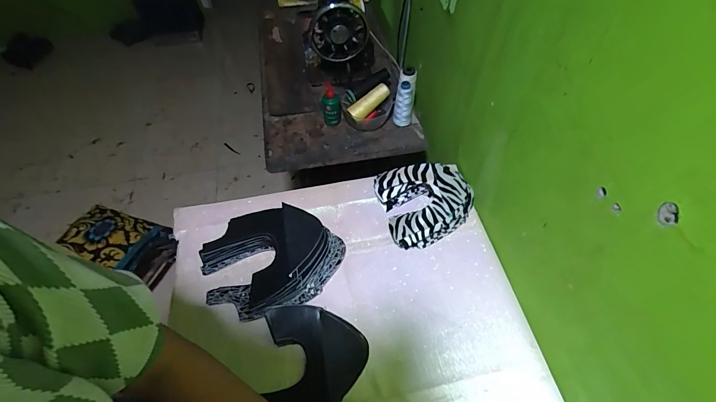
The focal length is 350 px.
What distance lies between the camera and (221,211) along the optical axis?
2.413ft

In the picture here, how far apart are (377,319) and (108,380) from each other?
1.354 ft

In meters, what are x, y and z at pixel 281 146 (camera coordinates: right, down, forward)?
(-0.187, -0.134, 0.869)

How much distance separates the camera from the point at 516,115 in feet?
1.888

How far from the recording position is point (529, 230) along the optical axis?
0.564 meters

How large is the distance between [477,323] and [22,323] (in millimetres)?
589

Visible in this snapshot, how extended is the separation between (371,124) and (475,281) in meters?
0.442

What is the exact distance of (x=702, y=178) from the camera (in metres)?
0.306

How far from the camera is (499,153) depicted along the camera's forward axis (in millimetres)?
652

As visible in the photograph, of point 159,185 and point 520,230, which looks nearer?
point 520,230

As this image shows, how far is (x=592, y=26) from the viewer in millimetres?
387

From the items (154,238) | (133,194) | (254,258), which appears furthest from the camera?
(133,194)

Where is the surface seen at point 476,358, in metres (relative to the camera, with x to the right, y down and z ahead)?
(0.195, 0.259, 0.581)

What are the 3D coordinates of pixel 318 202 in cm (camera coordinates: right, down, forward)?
(-8.4, 0.4, 74.6)

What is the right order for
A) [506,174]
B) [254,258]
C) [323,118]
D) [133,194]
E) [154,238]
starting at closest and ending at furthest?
[506,174]
[254,258]
[323,118]
[154,238]
[133,194]

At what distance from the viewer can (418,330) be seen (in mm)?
605

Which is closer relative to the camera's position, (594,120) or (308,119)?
(594,120)

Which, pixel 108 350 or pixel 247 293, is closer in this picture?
pixel 108 350

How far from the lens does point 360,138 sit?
88.0 centimetres

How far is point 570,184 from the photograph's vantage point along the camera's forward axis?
0.456 meters

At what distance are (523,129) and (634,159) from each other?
8.64 inches

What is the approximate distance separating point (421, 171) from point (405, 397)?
0.404m

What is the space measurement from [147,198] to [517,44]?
1806mm
